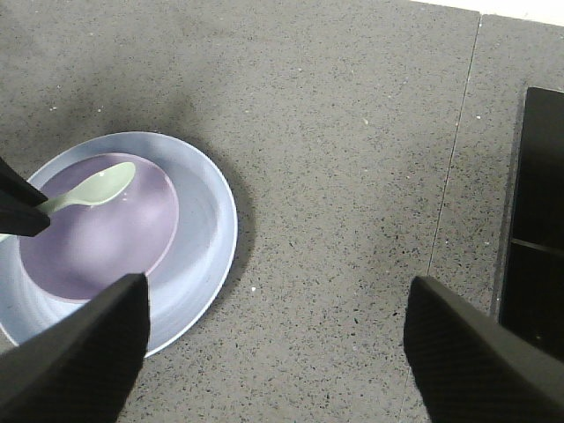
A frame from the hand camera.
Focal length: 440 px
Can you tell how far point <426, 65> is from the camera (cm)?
Looks like 49.9 cm.
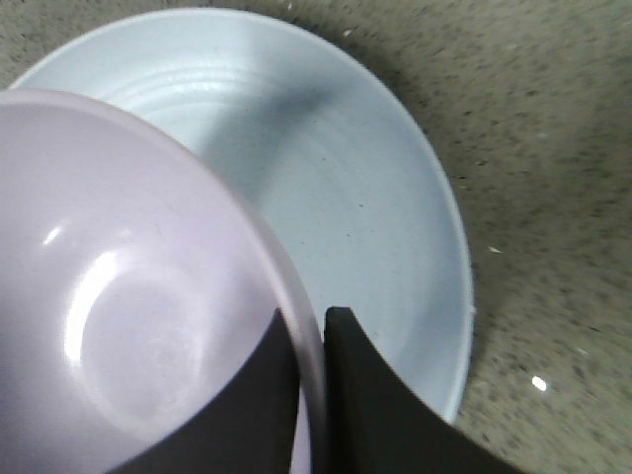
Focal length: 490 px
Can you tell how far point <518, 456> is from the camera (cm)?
Looks like 18.3 cm.
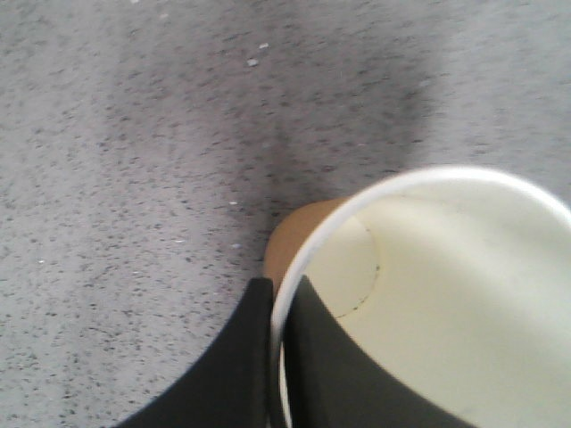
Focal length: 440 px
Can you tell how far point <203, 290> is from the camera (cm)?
Looks like 23.2 cm.
